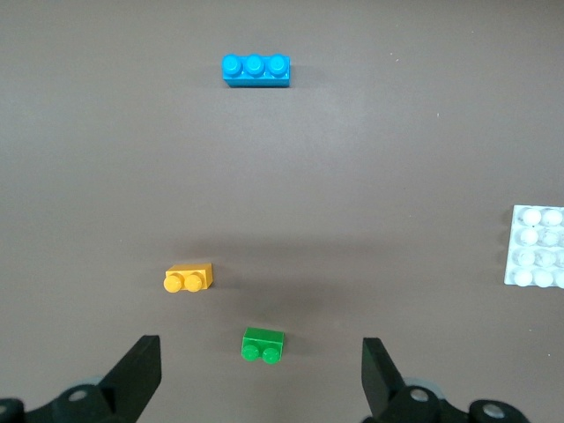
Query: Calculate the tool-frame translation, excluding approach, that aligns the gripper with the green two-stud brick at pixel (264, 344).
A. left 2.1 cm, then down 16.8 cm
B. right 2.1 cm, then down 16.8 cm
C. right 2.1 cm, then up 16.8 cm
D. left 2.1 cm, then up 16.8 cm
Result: A
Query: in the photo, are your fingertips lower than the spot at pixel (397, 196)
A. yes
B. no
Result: A
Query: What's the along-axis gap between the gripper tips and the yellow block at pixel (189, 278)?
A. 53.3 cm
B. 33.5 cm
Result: B
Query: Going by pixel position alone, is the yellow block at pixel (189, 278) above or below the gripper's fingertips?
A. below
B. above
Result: B
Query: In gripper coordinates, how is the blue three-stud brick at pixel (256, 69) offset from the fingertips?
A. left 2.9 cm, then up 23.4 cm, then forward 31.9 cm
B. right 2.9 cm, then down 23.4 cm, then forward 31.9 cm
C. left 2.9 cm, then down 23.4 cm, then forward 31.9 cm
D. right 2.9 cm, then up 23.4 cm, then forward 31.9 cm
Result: A
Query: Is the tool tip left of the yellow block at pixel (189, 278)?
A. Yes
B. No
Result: B
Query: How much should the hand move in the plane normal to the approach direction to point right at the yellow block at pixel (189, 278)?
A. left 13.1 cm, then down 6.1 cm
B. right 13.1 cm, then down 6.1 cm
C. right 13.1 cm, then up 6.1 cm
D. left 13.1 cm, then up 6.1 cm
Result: A
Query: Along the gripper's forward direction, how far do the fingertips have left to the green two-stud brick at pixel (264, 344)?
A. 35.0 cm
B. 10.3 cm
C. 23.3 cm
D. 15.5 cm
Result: A
